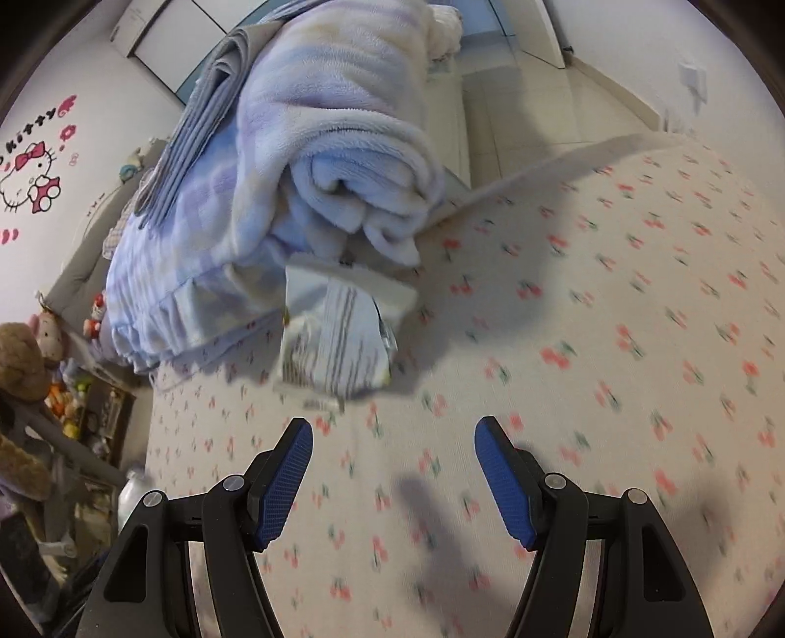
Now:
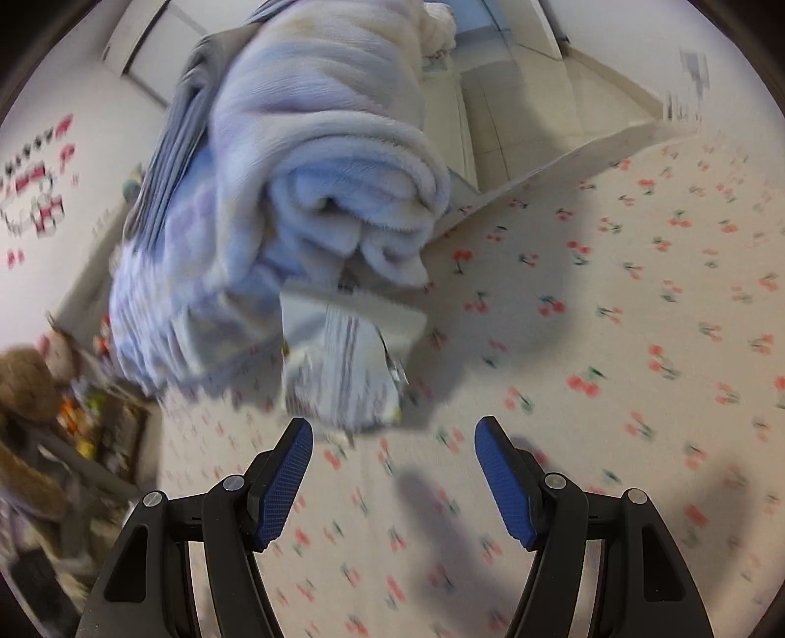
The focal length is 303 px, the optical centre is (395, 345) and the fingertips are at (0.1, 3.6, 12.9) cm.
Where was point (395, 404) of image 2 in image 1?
[385, 369]
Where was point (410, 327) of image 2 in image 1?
[402, 299]
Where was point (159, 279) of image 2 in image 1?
[166, 252]
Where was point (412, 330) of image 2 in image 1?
[404, 302]
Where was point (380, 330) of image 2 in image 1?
[375, 300]
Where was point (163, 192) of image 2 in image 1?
[179, 169]
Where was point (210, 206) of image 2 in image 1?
[226, 184]
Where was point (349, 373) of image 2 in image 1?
[345, 339]
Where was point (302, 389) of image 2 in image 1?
[299, 356]
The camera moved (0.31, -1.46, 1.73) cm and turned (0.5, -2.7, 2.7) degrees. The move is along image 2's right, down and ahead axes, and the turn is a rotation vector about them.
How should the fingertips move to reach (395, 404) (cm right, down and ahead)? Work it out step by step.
Same point in image 1: (385, 369)
Lens distortion: small
With the camera's turn undone = (385, 369) rotated by (-0.5, 2.7, -2.7) degrees = (400, 372)
Parallax in y = 372 - 404 = -32 px
Pixels from centre = 372 - 345 = 27 px
Depth = (focal length × move down - pixels from centre × move ahead) / parallax = (303 × (-1.46) - 27 × 1.73) / (-32) = (-442.38 - 46.71) / (-32) = -489.09 / (-32) = 15.3 cm
Right of the camera = (x - centre x) × depth / focal length = (395 - 395) × 15.3 / 303 = 0.0 cm
Down from the camera = (y - centre y) × depth / focal length = (404 - 345) × 15.3 / 303 = 3.0 cm
From the fingertips = (right, down, depth) - fingertips = (0.0, 3.0, 15.3) - (0.1, 3.6, 12.9) = (-0.1, -0.6, 2.4) cm
Between the fingers? no
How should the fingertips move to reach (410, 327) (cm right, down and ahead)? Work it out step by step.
Same point in image 1: (402, 299)
Lens distortion: small
With the camera's turn undone = (402, 299) rotated by (-0.5, 2.7, -2.7) degrees = (414, 301)
Parallax in y = 301 - 327 = -26 px
Pixels from centre = 301 - 345 = -44 px
Depth = (focal length × move down - pixels from centre × move ahead) / parallax = (303 × (-1.46) - (-44) × 1.73) / (-26) = (-442.38 - (-76.12)) / (-26) = -366.26 / (-26) = 14.1 cm
Right of the camera = (x - centre x) × depth / focal length = (410 - 395) × 14.1 / 303 = 0.7 cm
Down from the camera = (y - centre y) × depth / focal length = (327 - 345) × 14.1 / 303 = -0.8 cm
From the fingertips = (right, down, depth) - fingertips = (0.7, -0.8, 14.1) - (0.1, 3.6, 12.9) = (0.6, -4.4, 1.2) cm
Between the fingers? no
